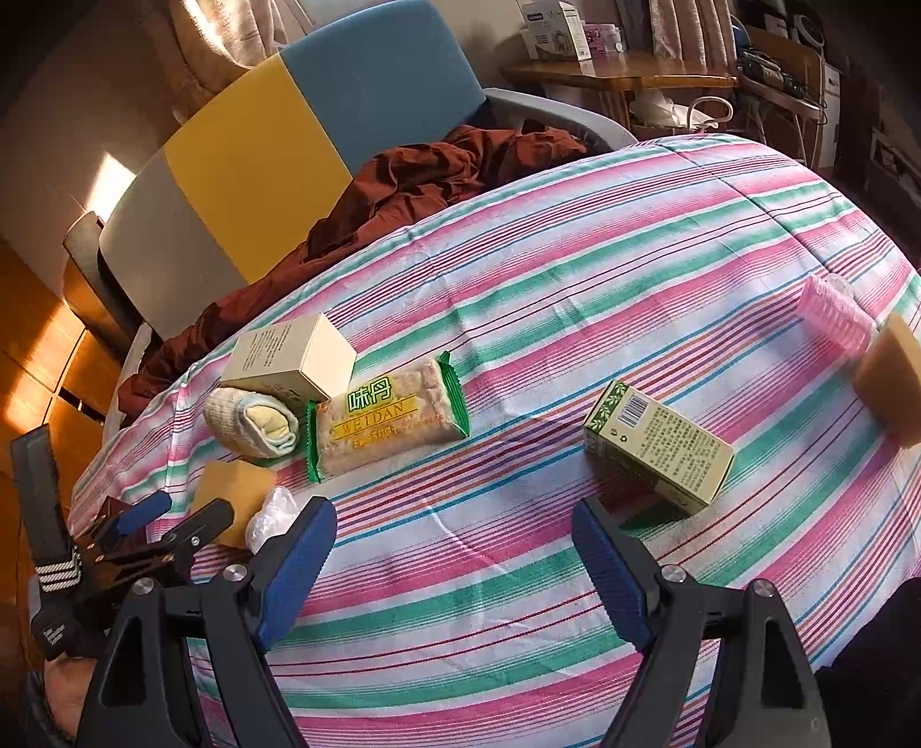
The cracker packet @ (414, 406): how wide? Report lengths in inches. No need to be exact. Around 2 inches across.
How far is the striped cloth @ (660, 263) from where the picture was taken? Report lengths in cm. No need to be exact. Its depth is about 22 centimetres.
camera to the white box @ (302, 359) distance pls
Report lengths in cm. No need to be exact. Its depth is about 21 centimetres.
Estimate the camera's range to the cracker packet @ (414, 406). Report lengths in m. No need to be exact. Looks like 0.21 metres.
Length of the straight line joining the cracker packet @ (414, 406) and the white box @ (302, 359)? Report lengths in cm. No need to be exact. About 8 centimetres.
